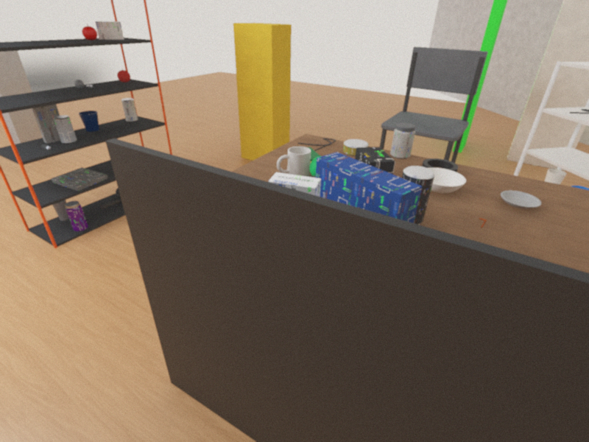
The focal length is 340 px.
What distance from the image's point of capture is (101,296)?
1407 mm

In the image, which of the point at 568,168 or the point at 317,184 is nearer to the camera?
the point at 317,184

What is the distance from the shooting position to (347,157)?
712 mm

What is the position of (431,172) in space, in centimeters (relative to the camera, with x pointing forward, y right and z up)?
(74.2, 29.8, 10.5)

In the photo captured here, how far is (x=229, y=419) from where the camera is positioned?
0.97 meters

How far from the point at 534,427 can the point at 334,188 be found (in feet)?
1.56

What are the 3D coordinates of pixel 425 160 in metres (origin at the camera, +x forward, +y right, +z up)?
(1.073, 0.412, 0.188)

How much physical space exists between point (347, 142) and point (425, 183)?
0.49m

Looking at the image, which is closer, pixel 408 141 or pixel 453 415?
pixel 453 415

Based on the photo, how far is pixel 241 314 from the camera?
2.301 ft

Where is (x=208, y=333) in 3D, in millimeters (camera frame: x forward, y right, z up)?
(809, -203, -265)

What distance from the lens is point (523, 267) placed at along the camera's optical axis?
37.0 centimetres

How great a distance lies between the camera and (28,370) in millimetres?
1115

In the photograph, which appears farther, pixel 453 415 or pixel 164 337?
pixel 164 337

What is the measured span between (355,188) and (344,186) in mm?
29

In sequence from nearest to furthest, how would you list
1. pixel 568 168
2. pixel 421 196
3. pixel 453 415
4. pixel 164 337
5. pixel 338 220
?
pixel 338 220 → pixel 453 415 → pixel 421 196 → pixel 164 337 → pixel 568 168

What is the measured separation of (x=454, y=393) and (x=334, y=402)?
0.25 meters

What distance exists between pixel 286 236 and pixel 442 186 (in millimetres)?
544

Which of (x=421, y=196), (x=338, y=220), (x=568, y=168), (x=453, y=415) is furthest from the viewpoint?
(x=568, y=168)

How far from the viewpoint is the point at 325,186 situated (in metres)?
0.71

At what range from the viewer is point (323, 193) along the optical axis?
724mm

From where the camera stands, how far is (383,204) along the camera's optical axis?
0.60 m

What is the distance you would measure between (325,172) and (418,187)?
18.8cm
